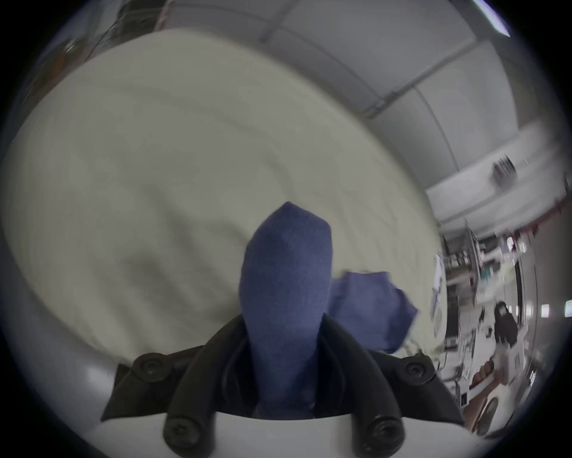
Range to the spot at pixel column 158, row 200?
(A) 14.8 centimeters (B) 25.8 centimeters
(A)
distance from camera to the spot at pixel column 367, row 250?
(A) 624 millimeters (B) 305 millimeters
(B)
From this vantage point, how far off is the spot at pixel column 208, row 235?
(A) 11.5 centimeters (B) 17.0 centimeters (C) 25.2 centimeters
(B)
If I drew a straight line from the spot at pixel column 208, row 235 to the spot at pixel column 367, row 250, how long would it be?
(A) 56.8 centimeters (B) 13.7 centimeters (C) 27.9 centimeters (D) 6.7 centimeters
(C)
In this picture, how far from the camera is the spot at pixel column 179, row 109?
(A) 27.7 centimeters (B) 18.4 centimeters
(B)
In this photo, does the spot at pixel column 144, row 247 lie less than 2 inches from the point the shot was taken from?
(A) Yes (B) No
(B)
